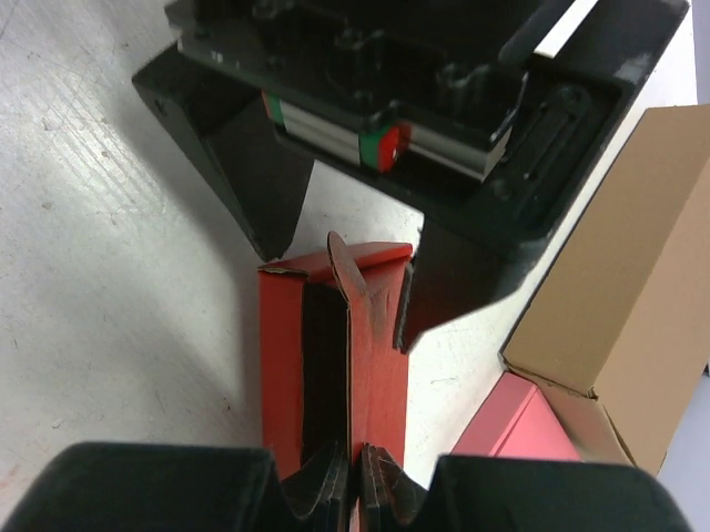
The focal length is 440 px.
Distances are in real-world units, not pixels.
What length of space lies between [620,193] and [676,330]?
0.104 metres

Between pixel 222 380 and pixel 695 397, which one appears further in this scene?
pixel 695 397

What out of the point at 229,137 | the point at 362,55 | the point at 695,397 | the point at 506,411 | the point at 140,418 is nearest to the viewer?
the point at 362,55

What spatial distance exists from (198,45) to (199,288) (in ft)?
0.369

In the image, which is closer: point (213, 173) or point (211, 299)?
point (213, 173)

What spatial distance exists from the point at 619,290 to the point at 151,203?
261 mm

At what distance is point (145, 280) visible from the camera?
16.0 cm

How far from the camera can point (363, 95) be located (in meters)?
0.067

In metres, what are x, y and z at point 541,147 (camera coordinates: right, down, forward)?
(0.031, -0.019, 0.071)

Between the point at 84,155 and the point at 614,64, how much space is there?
14.9 cm

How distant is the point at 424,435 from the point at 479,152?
9.71 inches

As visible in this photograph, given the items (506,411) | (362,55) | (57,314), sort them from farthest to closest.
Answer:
(506,411) → (57,314) → (362,55)

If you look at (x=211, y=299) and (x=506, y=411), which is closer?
(x=211, y=299)

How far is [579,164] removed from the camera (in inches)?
2.71

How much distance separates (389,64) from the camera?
6.7cm

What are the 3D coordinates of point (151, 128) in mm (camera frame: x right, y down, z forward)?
(-70, -48, 152)

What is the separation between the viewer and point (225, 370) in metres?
0.186

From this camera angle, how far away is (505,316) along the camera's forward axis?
0.296 metres

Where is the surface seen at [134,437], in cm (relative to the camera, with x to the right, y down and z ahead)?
(-8.5, 6.7, 16.8)

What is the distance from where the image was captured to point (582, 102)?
7.2 centimetres

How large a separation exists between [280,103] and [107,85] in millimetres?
99

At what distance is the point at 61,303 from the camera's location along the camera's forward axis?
0.145 metres

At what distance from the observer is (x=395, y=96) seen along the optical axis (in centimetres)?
6.6
